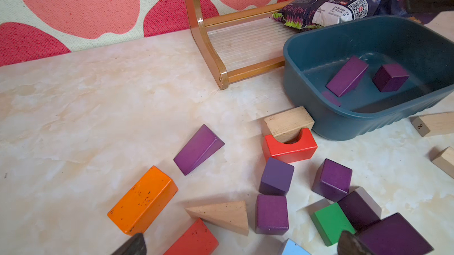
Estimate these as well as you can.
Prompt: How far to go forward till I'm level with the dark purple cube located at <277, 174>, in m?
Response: 0.099 metres

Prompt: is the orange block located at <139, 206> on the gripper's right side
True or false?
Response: false

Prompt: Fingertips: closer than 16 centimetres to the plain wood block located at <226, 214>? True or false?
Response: true

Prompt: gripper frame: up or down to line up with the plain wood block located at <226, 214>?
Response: down

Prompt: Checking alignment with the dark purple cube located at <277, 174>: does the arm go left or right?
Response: right

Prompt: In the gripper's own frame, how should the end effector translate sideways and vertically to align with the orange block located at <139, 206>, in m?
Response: 0.096 metres to the left, 0.056 metres down

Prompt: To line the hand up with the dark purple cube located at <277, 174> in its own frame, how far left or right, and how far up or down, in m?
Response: 0.041 metres to the right, 0.041 metres down

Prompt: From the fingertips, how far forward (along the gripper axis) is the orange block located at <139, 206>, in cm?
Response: 7.2 centimetres

